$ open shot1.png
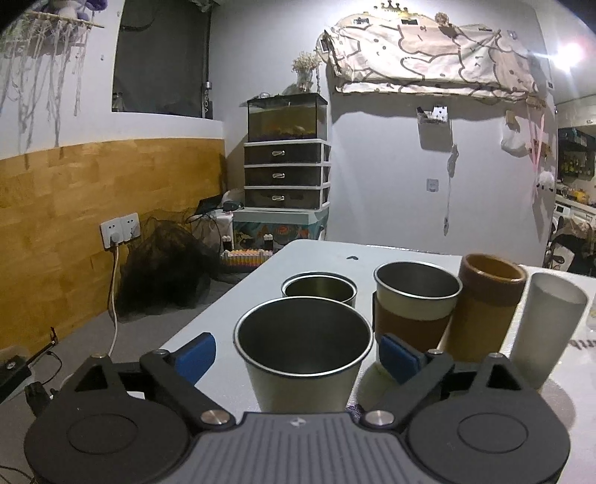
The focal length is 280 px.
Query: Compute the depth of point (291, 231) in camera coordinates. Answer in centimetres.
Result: 103.2 cm
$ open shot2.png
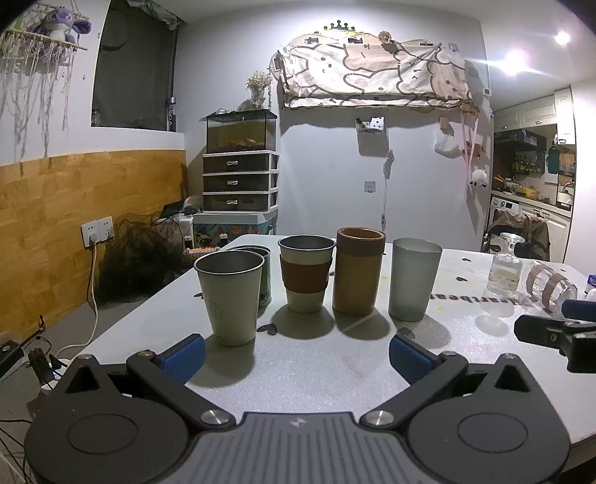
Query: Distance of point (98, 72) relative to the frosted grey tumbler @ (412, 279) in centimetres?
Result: 134.5 cm
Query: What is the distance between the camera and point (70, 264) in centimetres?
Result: 73.9 cm
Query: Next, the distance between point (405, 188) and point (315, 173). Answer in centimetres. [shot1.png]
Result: 41.2 cm
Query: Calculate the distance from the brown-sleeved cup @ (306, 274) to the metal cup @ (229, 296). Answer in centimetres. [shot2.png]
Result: 12.3 cm
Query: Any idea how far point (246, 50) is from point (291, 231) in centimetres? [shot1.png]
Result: 100.4 cm
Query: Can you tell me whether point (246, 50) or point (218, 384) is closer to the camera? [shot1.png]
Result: Point (218, 384)
